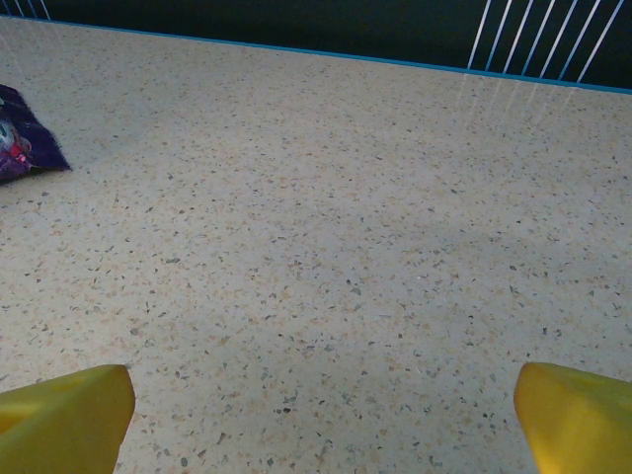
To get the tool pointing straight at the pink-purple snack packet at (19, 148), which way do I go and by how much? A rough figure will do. Needs 194 millimetres left and 17 millimetres up to point at the pink-purple snack packet at (19, 148).
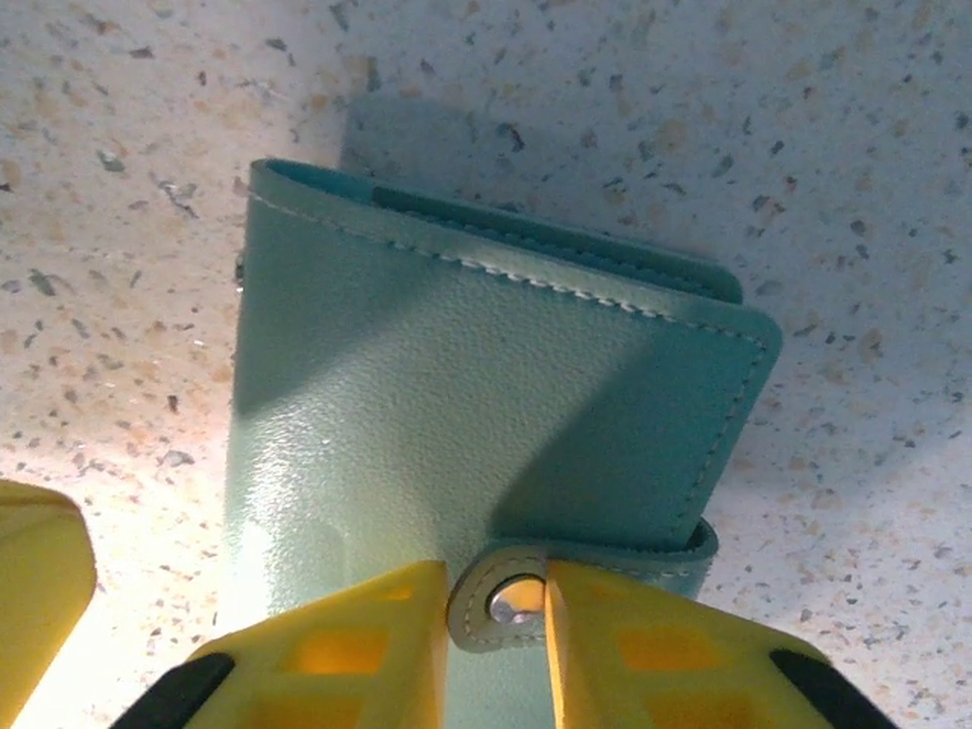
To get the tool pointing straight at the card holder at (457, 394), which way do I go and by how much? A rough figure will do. Needs 6 millimetres left and 33 millimetres up to point at the card holder at (457, 394).
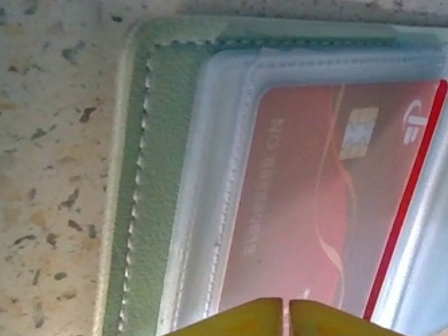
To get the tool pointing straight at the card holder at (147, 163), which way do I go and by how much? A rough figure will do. Needs 23 millimetres left and 30 millimetres up to point at the card holder at (147, 163).
